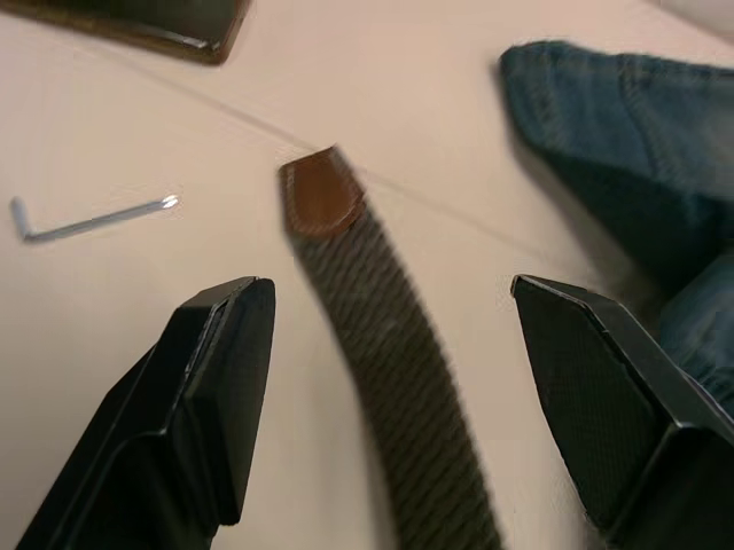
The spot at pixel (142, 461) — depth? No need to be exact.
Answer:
55 mm
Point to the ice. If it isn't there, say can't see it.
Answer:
can't see it
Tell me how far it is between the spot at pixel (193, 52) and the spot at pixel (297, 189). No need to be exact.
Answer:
86 mm
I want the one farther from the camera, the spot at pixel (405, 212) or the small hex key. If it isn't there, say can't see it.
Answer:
the spot at pixel (405, 212)
